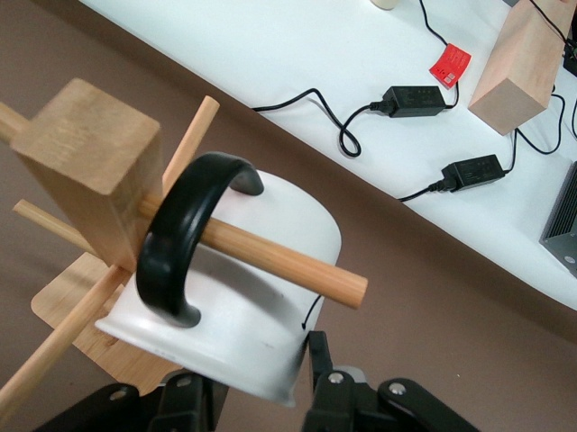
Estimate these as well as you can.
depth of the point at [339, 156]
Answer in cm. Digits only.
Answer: 54.1
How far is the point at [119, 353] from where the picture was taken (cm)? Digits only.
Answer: 35.1
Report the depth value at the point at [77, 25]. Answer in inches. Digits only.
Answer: 18.1
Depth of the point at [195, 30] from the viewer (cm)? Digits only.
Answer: 52.7
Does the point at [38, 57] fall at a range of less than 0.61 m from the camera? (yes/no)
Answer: yes
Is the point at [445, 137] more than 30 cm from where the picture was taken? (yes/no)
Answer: yes
